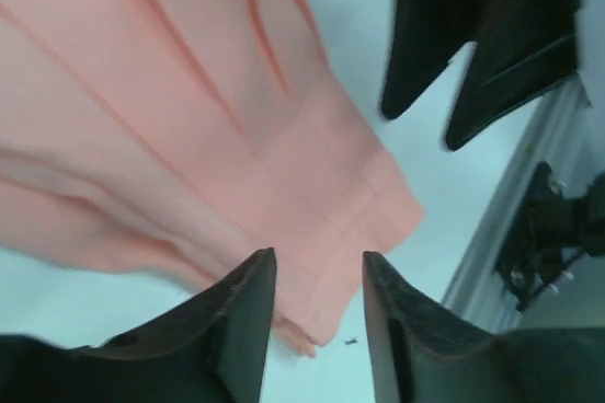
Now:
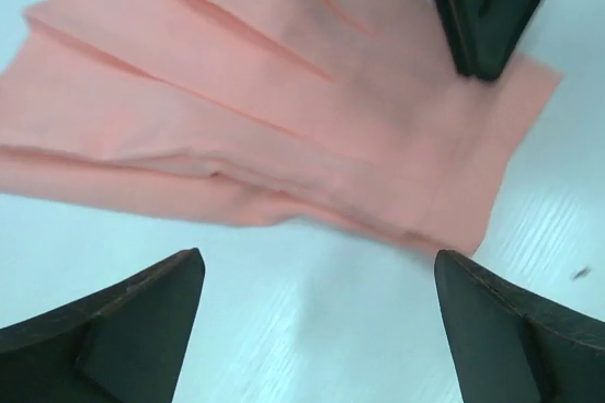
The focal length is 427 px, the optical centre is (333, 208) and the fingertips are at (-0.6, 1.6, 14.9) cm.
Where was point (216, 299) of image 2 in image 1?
out of view
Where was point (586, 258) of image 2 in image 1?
[355, 332]
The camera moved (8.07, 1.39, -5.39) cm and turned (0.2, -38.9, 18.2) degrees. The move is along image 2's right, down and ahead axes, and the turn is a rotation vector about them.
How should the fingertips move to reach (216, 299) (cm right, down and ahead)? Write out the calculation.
Same point in image 1: out of view, so can't triangulate
Estimated depth ≈ 31.0 cm
Right of the camera = (x − centre x) × depth ÷ focal length = (216 − 333) × 31.0 ÷ 427 = -8.5 cm
Down from the camera = (y − centre y) × depth ÷ focal length = (299 − 208) × 31.0 ÷ 427 = 6.6 cm
Offset = (right, down, depth) − fingertips = (-8.5, 6.6, 31.0) − (-0.6, 1.6, 14.9) = (-7.9, 5.0, 16.1) cm
Would the fingertips close on that exact spot? no
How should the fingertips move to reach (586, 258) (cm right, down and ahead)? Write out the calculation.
Same point in image 1: (355, 332)
Lens distortion: small
With the camera's turn undone = (355, 332) rotated by (-0.2, 38.9, -18.2) degrees = (773, 304)
Parallax in x = 773 − 586 = 187 px
Pixels from centre = 773 − 333 = 440 px
Depth = (focal length × move right − pixels from centre × move ahead) ÷ parallax = (427 × 8.07 − 440 × (-5.39)) ÷ 187 = (3445.89 − (-2371.6)) ÷ 187 = 5817.49 ÷ 187 = 31.1 cm
Right of the camera ≈ 18.7 cm
Down from the camera ≈ 3.8 cm
Offset = (right, down, depth) − fingertips = (18.7, 3.8, 31.1) − (-0.6, 1.6, 14.9) = (19.3, 2.2, 16.2) cm
Would the fingertips close on that exact spot? no
